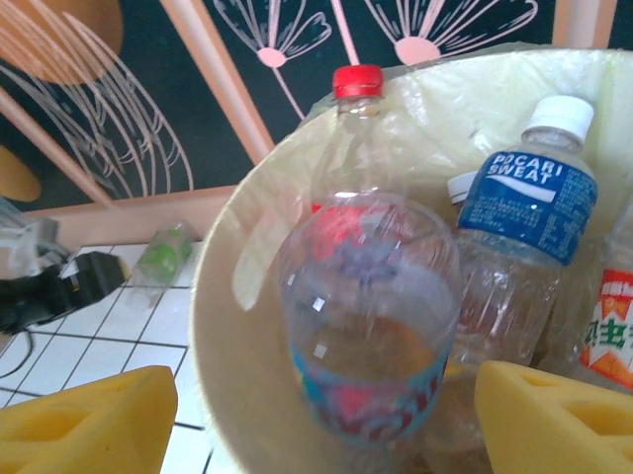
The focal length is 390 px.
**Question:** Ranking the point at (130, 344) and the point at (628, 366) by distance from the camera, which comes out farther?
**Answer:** The point at (130, 344), I'd say.

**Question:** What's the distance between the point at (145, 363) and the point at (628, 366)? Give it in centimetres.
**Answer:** The distance is about 57.2 cm.

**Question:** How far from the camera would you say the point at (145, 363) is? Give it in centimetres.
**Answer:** The camera is 56.5 cm from the point at (145, 363).

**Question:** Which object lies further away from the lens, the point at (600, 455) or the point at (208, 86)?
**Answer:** The point at (208, 86).

